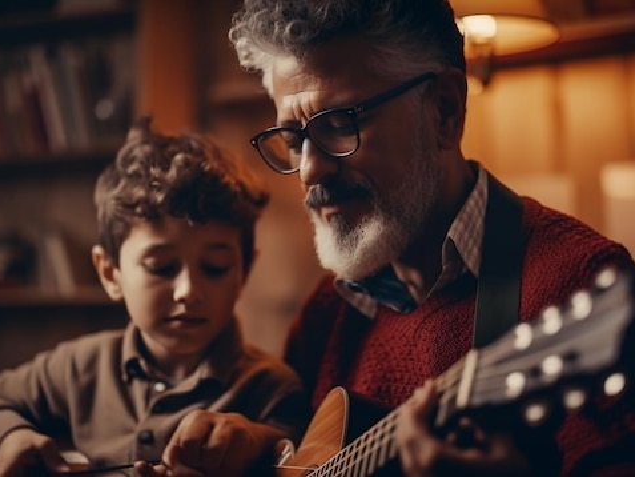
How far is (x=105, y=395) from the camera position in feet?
3.46

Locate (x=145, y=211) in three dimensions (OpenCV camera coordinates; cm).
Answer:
(-20, -3, 103)

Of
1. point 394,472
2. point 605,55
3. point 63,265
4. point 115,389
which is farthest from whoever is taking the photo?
point 63,265

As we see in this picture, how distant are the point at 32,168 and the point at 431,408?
1948 millimetres

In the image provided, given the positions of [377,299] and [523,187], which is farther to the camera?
[523,187]

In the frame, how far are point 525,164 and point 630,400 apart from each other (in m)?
1.23

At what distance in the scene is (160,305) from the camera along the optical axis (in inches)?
40.2

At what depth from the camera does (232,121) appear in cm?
223

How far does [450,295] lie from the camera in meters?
0.89

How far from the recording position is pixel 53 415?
1.08 meters

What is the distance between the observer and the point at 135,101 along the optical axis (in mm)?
2225

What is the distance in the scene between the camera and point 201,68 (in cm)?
229

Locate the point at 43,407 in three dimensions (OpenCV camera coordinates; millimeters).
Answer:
(-329, 202, 1086)

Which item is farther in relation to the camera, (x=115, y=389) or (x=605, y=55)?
(x=605, y=55)

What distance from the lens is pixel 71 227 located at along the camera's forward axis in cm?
236

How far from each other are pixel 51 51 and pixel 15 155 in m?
0.30

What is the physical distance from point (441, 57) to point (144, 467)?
496 mm

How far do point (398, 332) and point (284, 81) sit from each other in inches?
11.2

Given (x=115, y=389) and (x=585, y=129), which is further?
(x=585, y=129)

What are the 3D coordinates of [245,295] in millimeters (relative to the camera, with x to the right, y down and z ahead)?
(-167, 131, 2106)

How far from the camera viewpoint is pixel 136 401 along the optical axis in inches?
40.9

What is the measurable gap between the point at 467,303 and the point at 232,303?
0.31 metres

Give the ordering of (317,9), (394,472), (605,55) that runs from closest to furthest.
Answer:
(394,472) → (317,9) → (605,55)
